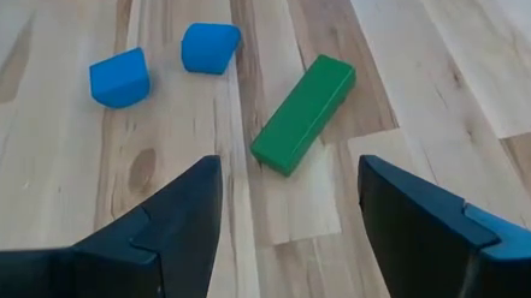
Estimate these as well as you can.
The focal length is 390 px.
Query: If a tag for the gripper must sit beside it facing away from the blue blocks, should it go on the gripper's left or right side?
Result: right
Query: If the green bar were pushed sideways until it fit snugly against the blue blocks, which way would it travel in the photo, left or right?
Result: left
